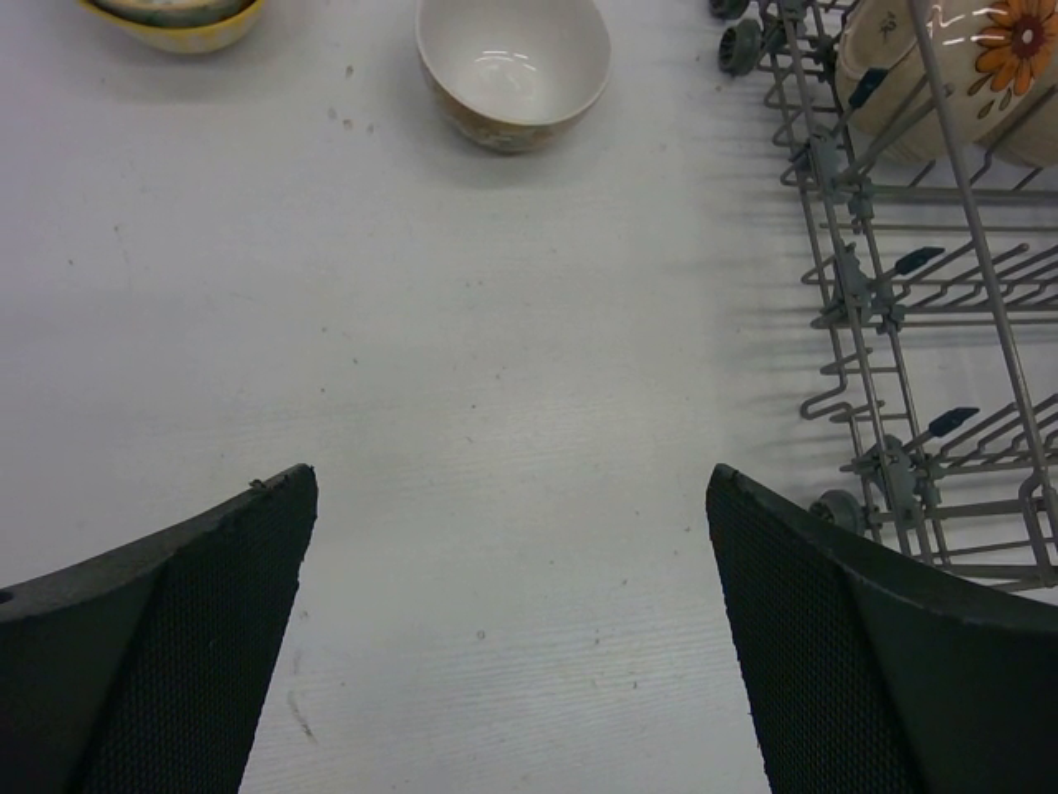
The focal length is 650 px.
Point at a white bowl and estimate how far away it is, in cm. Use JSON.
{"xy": [516, 70], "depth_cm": 42.7}
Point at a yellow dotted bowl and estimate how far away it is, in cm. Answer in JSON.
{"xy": [215, 37], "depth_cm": 35.5}
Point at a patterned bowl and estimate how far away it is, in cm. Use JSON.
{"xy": [994, 45], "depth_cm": 33.5}
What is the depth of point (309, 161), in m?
0.38
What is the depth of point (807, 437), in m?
0.41
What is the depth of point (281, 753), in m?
0.32
